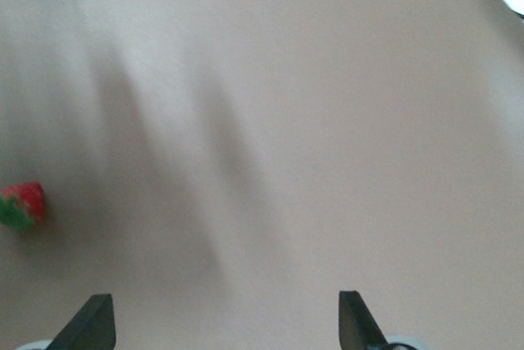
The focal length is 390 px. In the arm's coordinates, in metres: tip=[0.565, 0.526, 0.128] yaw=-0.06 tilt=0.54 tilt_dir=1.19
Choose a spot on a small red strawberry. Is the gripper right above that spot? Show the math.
Small red strawberry: at (18, 206)
Spot straight below the gripper: (206, 315)
Offset right in the image ≈ -0.134 m
Offset up in the image ≈ 0.071 m
Image right, in the arm's axes = (cos(yaw), sin(yaw)) = (cos(-0.06), sin(-0.06)) = (0.998, -0.060)
Image up, in the arm's axes = (-sin(yaw), cos(yaw)) = (0.060, 0.998)
Move = offset right * image right + offset up * image up = -0.134 * (0.998, -0.060) + 0.071 * (0.060, 0.998) = (-0.129, 0.079) m
New position = tip + move = (0.565, 0.526) + (-0.129, 0.079) = (0.436, 0.605) m
Distance to move = sqrt((-0.129)^2 + 0.079^2) = 0.151 m
Lined up (within 0.02 m)? 0.151 >= 0.02, so no
